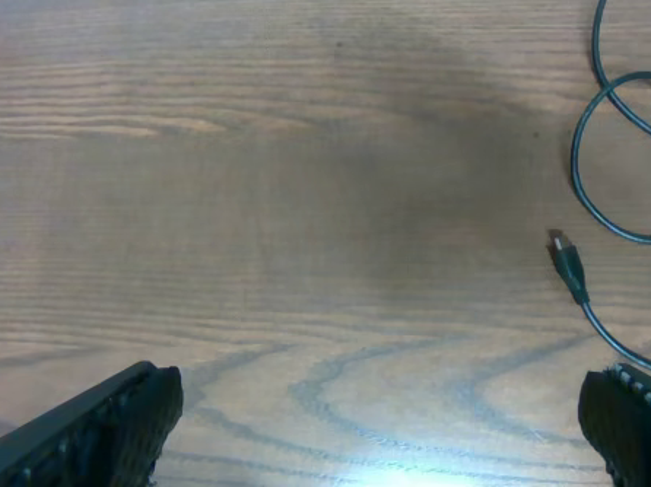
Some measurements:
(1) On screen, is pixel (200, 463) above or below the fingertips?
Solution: below
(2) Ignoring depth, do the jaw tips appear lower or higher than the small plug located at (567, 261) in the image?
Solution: lower
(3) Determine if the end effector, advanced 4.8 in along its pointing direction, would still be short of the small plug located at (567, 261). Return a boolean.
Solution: true
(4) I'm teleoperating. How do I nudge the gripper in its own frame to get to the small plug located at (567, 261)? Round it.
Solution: right by 14 cm, down by 11 cm, forward by 23 cm
